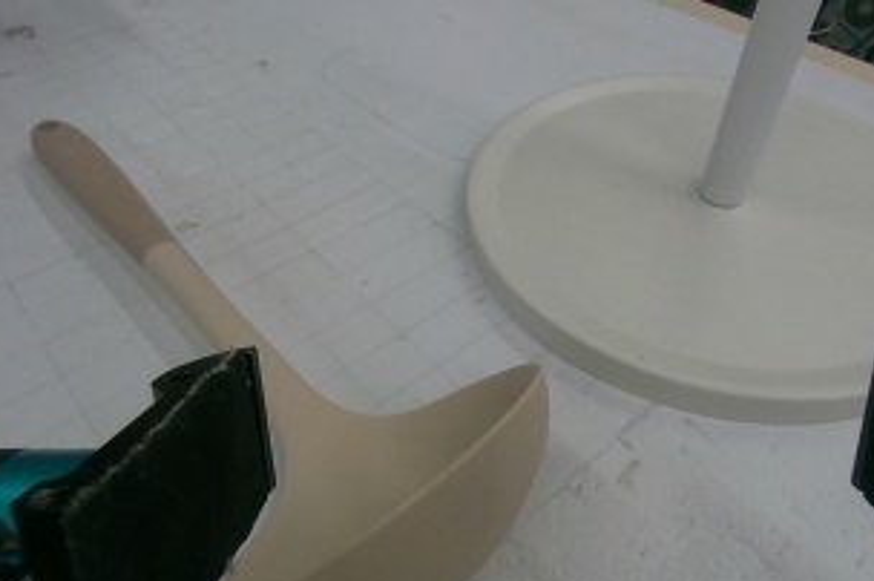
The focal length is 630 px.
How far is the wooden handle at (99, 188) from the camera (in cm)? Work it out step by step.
Actual size ≈ 2.1 cm
Opposite edges: (82, 206), (119, 169)
Size in the image = √((119 - 82)² + (206 - 169)²) = 52 px
Distance = focal length · actual size / size in the image = 630 · 2.1 / 52 = 25.4 cm
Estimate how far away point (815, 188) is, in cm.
26.2
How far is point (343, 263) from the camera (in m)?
0.24
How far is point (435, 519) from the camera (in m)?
0.11
